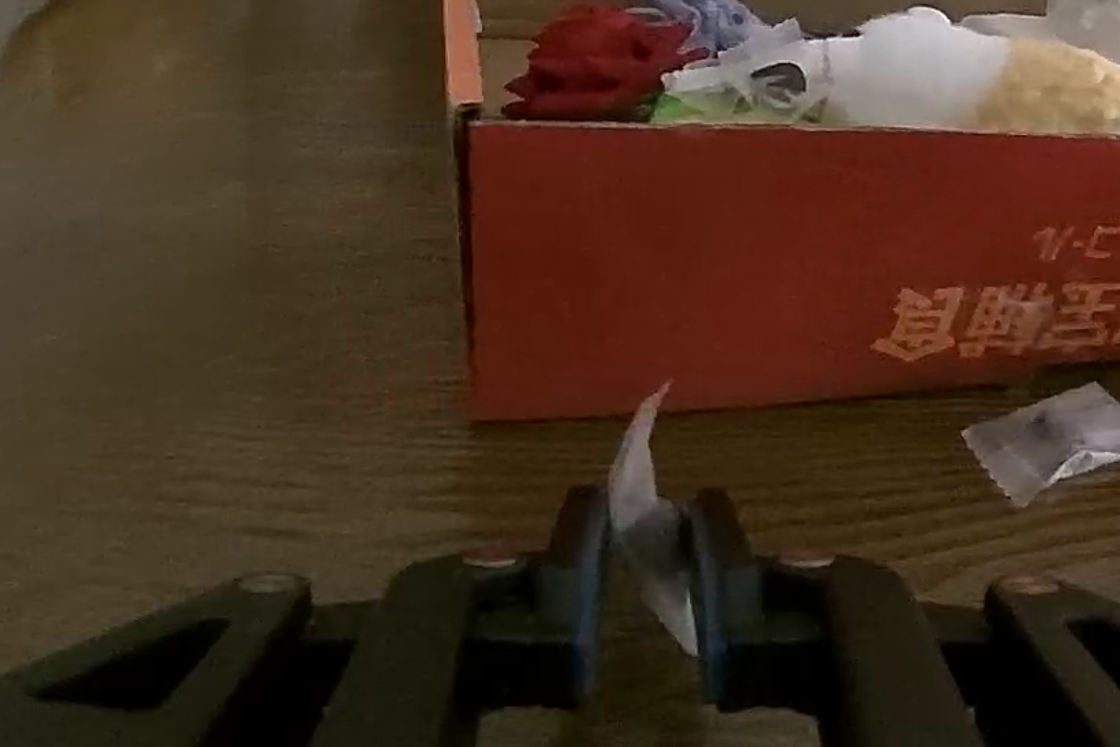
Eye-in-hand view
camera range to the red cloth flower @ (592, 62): 0.300 metres
